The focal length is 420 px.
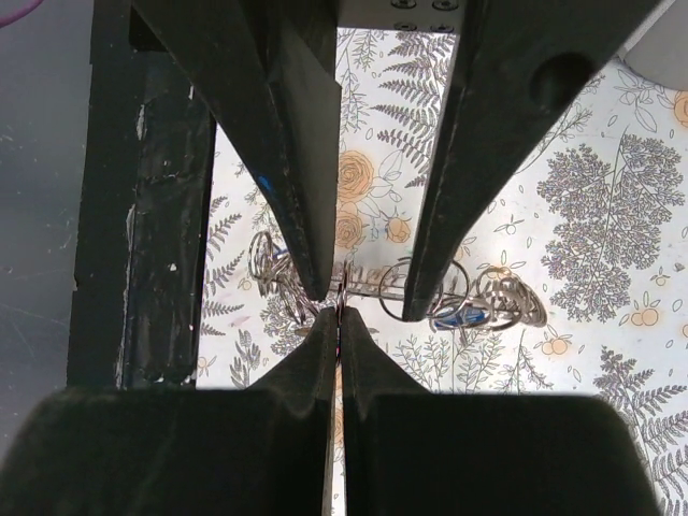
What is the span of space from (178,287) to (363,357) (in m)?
0.291

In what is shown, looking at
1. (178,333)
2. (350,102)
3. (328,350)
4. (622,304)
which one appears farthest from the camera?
(178,333)

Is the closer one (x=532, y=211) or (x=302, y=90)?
(x=302, y=90)

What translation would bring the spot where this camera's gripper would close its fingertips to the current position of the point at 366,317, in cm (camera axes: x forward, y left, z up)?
(16.6, -1.7, -2.2)

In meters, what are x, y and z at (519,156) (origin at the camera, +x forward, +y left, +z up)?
(0.072, -0.030, 0.018)

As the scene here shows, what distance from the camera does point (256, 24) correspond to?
6.2 cm

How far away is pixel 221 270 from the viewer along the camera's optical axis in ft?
1.118

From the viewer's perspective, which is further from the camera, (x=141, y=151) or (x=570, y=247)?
(x=141, y=151)

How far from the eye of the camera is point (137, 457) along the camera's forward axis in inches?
1.20

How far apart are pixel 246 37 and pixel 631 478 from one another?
69 mm

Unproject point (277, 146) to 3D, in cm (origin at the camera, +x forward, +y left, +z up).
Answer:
(8.0, 1.3, 2.2)

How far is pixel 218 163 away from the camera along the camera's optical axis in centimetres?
34.5

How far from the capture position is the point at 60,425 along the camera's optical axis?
3.2 cm

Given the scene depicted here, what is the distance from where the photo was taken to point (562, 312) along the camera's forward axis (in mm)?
287

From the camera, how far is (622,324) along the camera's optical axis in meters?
0.279

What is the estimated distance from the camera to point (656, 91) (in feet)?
0.927

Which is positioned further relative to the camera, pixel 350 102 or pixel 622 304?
pixel 350 102

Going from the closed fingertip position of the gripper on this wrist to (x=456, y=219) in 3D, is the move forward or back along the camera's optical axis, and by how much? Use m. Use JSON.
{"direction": "back", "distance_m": 0.061}

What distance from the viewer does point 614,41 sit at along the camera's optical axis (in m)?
0.053

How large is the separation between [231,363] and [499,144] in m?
0.305

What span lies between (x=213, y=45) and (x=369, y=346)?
7.2 centimetres

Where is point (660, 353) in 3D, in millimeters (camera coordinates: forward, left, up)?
(274, -207, -59)

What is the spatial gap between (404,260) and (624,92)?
18.9cm

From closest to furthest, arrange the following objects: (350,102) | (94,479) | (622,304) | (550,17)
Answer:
1. (94,479)
2. (550,17)
3. (622,304)
4. (350,102)

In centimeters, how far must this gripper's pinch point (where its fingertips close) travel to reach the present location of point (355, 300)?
16.9

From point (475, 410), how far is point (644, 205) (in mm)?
317

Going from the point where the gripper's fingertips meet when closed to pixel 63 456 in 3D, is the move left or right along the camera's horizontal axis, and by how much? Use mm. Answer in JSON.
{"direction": "left", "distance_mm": 19}
